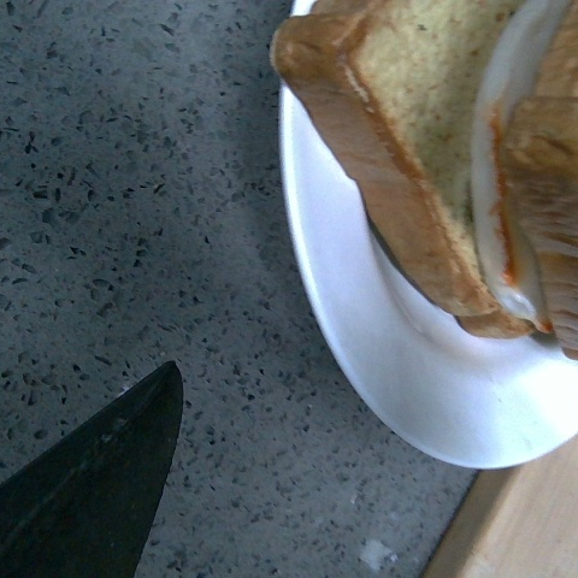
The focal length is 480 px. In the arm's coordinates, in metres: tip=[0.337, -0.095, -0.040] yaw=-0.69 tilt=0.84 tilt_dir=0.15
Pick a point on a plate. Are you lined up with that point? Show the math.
Plate: at (476, 402)
Going straight down, the gripper lands at: (270, 365)
Gap right in the picture ~ 0.066 m
Gap up in the picture ~ -0.013 m
Picture right, in the arm's axes = (cos(yaw), sin(yaw)) = (cos(-0.69), sin(-0.69)) = (0.771, -0.637)
Picture up, in the arm's axes = (-sin(yaw), cos(yaw)) = (0.637, 0.771)
Move = gap right * picture right + gap up * picture up = 0.066 * (0.771, -0.637) + (-0.013) * (0.637, 0.771) = (0.043, -0.052) m
Goal = tip + move = (0.337, -0.095) + (0.043, -0.052) = (0.380, -0.147) m
Length of the move = sqrt(0.043**2 + (-0.052)**2) = 0.067 m
Lined up (within 0.02 m)? 0.067 >= 0.02, so no
